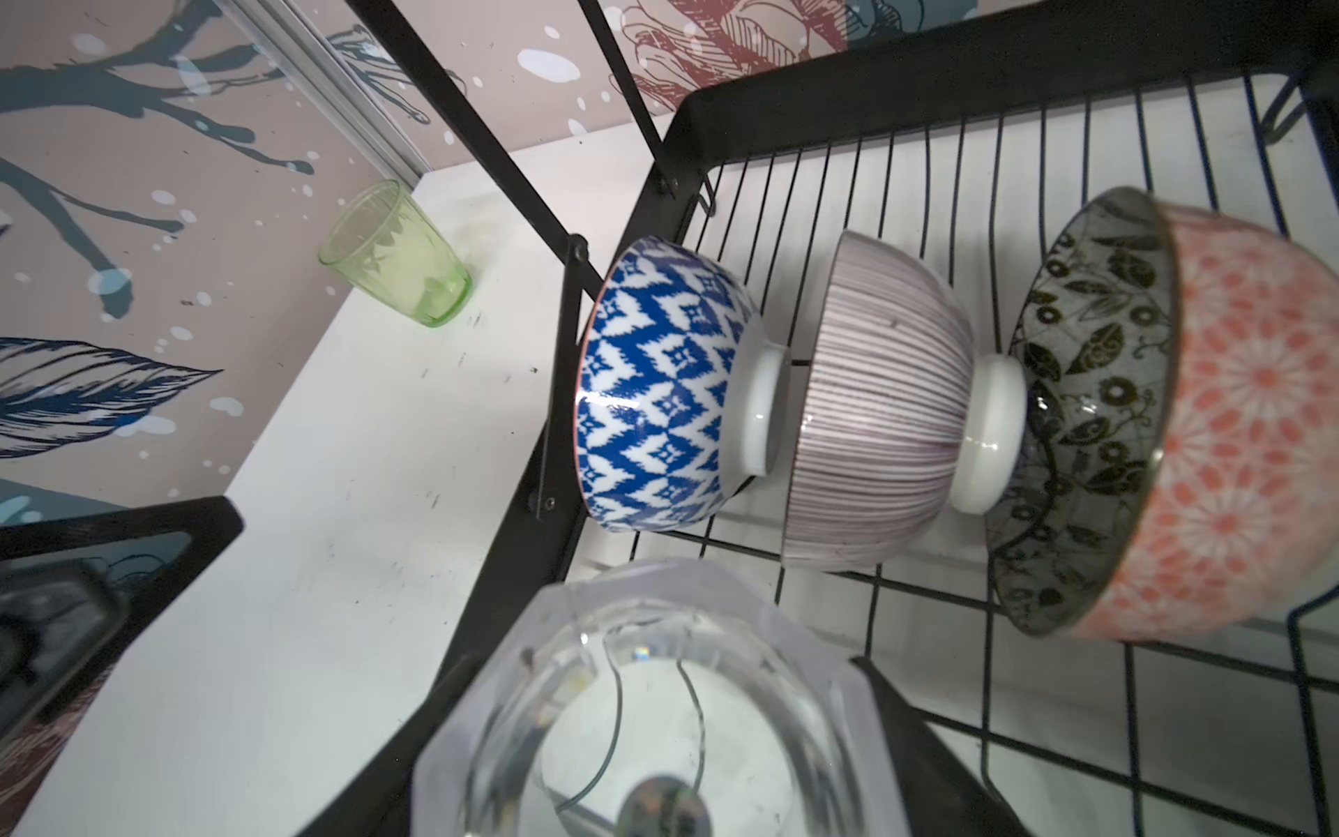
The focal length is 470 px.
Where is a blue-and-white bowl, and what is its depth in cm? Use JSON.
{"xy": [681, 385], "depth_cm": 15.0}
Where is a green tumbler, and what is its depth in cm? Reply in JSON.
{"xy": [388, 251], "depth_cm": 35.2}
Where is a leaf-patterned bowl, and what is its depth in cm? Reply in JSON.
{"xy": [1164, 515], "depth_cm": 8.9}
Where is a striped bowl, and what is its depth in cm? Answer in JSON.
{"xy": [904, 399], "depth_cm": 12.1}
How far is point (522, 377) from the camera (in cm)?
34.7
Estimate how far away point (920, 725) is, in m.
0.068
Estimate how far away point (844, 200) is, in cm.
27.6
